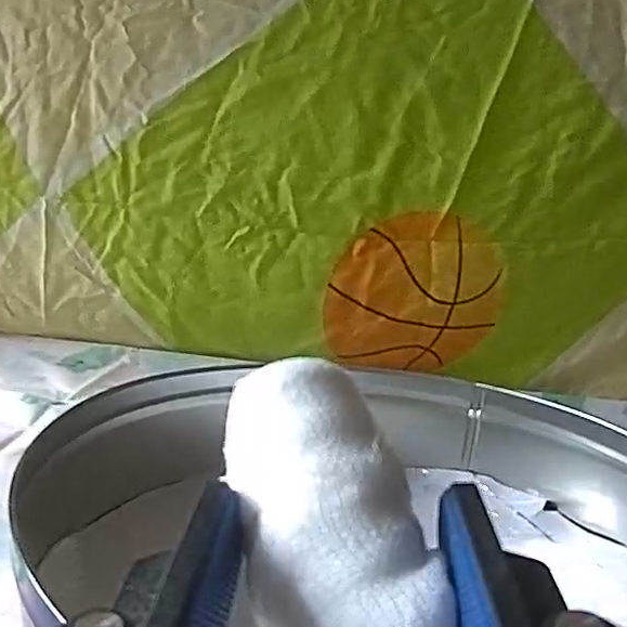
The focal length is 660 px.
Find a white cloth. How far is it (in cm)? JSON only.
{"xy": [348, 595], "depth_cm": 10.1}
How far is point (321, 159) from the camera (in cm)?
50.7
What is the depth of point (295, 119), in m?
0.500
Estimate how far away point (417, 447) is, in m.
0.364
